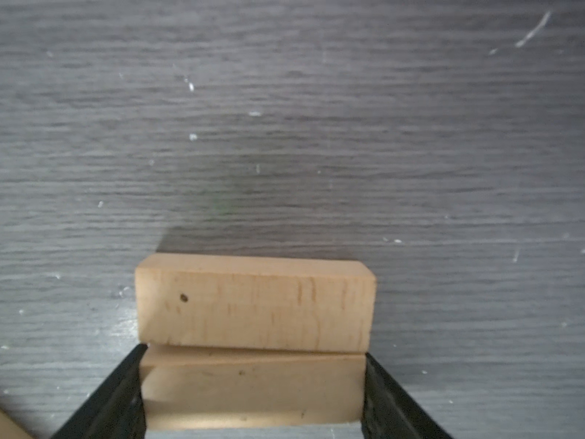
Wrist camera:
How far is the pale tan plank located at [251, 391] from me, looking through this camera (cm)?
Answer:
About 7.4 cm.
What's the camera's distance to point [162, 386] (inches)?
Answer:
About 2.8 in.
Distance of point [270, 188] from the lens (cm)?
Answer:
About 8.4 cm.
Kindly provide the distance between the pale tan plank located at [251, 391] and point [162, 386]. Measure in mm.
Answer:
About 27 mm.
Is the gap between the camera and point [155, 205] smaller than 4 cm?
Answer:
No.
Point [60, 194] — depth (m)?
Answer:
About 0.077 m.
